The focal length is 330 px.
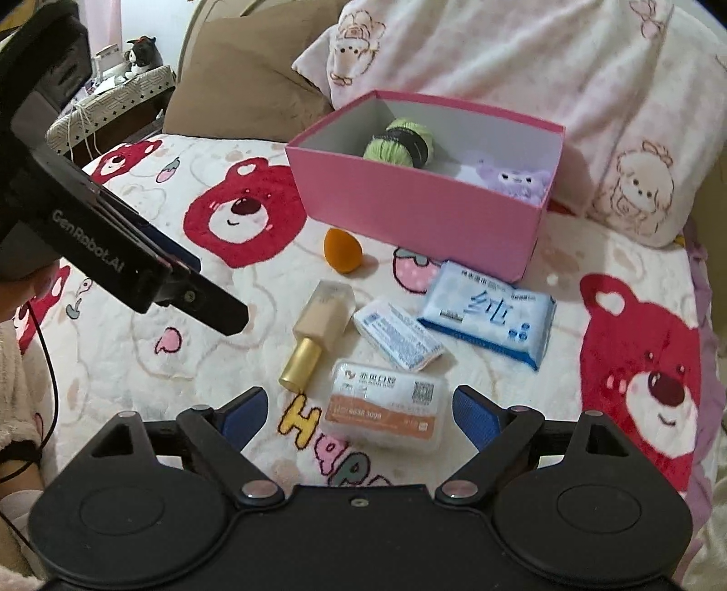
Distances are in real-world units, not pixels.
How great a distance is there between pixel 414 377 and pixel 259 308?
0.615 feet

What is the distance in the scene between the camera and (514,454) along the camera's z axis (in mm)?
67

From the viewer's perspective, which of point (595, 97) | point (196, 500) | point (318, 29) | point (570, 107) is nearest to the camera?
point (196, 500)

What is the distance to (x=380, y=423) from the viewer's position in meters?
0.237

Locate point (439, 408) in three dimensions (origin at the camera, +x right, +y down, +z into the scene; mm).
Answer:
(58, 68, 237)

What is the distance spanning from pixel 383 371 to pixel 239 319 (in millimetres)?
130

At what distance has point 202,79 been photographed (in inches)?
24.25

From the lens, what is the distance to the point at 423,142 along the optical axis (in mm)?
409

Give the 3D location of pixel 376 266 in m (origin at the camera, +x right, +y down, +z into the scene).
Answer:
(0.019, -0.054, 0.372)

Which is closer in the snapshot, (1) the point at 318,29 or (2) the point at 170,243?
(2) the point at 170,243

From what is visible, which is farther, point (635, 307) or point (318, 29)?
point (318, 29)

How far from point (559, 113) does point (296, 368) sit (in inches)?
17.80

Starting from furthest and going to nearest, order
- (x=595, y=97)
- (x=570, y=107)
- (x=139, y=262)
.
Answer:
(x=570, y=107) → (x=595, y=97) → (x=139, y=262)

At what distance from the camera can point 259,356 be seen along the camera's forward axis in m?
0.315

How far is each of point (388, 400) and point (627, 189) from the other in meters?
0.404

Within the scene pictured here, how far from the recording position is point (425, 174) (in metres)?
0.279

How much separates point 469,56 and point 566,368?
0.426 metres

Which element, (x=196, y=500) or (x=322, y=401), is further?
(x=322, y=401)

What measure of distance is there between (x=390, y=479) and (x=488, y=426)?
163mm

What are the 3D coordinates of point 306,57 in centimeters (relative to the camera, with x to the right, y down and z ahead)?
(-9.2, -45.4, 46.3)

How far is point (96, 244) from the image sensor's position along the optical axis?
0.283 ft

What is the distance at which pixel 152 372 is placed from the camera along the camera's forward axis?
1.002 ft

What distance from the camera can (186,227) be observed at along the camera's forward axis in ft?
1.494
